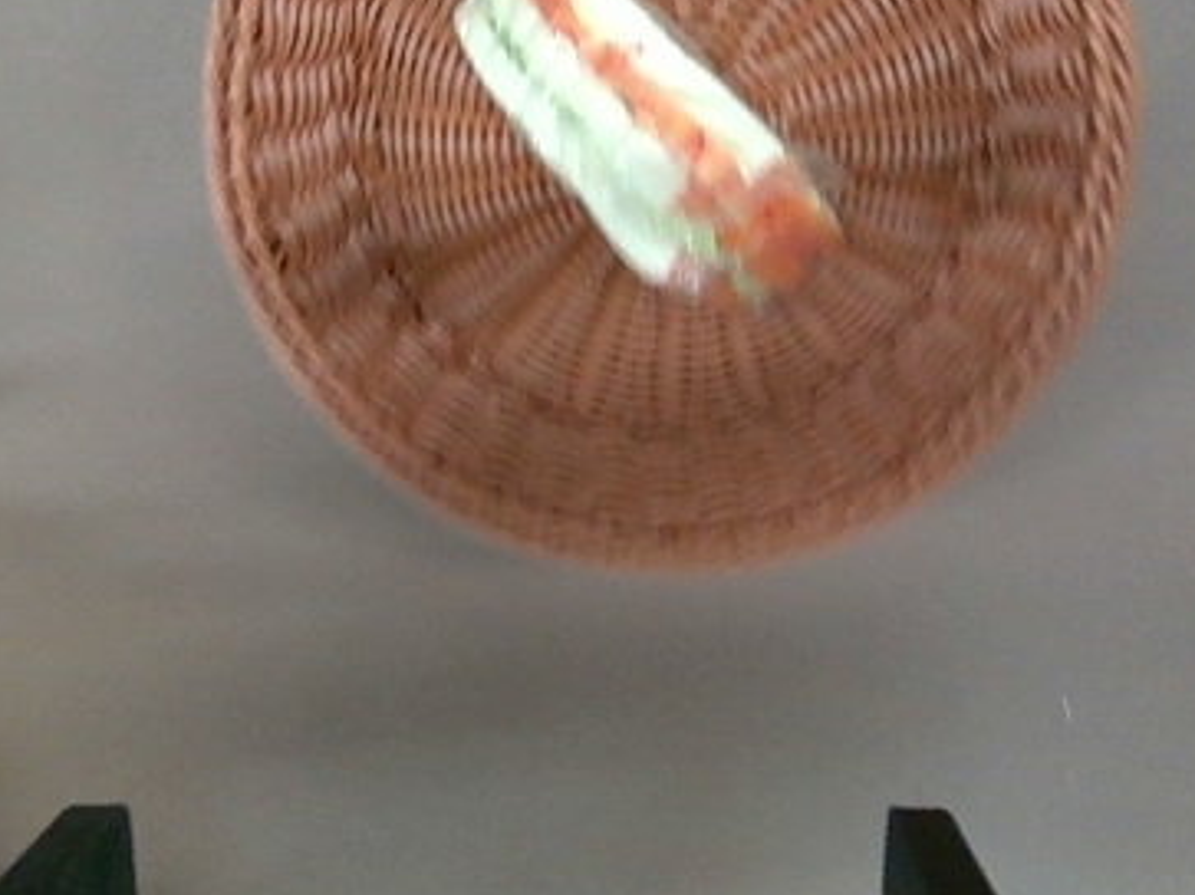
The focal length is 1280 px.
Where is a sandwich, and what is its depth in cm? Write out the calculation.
Position in the image: (640, 153)
Endpoints: (563, 187), (696, 54)
Size in the image = sqrt((696 - 563)**2 + (187 - 54)**2) = 188 px
Actual size ~ 5.2 cm
Distance = focal length * actual size / size in the image = 1280 * 5.2 / 188 = 35.4 cm
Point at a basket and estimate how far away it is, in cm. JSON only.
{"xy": [347, 317], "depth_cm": 44.8}
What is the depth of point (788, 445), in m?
0.466
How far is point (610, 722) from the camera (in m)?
0.541
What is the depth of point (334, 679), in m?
0.540
